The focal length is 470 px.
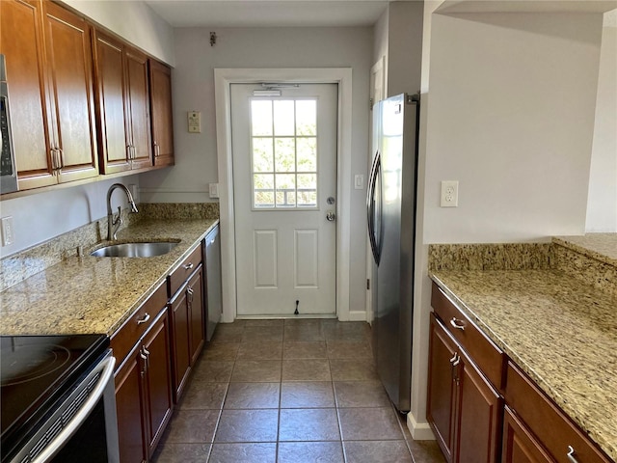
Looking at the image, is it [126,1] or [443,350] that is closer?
[443,350]

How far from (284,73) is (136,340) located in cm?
242

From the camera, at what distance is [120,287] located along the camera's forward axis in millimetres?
1953

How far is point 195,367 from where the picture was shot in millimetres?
3131

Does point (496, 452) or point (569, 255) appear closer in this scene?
point (496, 452)

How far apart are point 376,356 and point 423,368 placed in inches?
25.1

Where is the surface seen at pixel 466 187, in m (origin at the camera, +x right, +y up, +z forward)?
(0.72, 0.20, 2.17)

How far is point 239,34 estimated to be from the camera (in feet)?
11.6

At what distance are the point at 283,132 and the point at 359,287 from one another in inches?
55.3

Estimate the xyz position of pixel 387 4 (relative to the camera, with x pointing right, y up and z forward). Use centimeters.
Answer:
(50, 144, 301)

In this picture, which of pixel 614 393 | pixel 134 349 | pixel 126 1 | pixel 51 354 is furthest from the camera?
pixel 126 1

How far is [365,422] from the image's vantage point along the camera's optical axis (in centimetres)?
254

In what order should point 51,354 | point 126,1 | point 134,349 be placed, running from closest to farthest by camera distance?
1. point 51,354
2. point 134,349
3. point 126,1

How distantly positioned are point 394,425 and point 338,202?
1.82m

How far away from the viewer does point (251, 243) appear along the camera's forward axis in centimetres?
398

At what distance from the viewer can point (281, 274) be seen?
4.03 meters

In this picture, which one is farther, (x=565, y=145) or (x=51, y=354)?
(x=565, y=145)

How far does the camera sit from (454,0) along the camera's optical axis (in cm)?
185

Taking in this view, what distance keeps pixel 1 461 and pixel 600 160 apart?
12.4ft

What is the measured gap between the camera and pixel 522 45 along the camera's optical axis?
204 centimetres

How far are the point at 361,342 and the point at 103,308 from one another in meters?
2.22

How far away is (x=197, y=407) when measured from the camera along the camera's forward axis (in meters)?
2.69

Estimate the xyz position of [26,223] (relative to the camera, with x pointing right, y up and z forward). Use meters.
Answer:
(-1.28, 0.04, 2.15)
